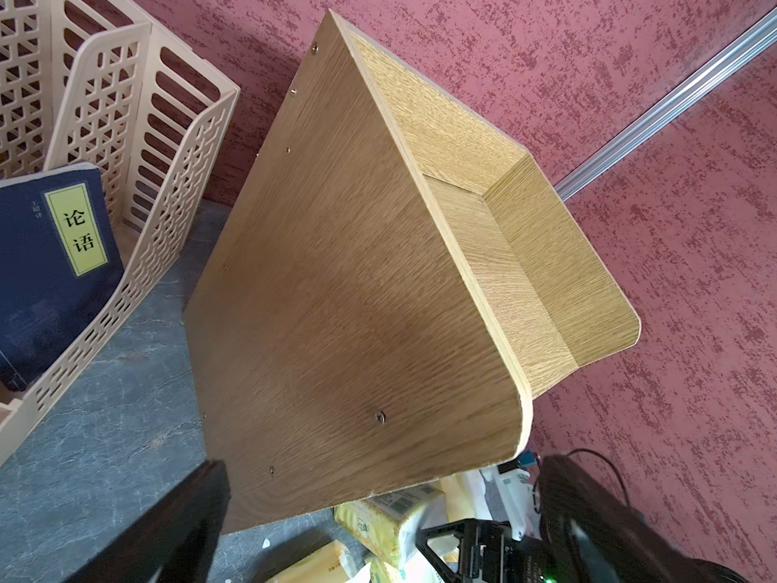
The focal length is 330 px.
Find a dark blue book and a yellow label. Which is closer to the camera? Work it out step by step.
Dark blue book: at (6, 290), depth ≈ 28.2 cm
Yellow label: at (76, 231), depth ≈ 31.4 cm
Depths: 28.2 < 31.4
Closer to the camera: dark blue book
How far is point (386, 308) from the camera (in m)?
0.182
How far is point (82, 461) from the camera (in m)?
0.329
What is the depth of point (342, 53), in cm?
20.5
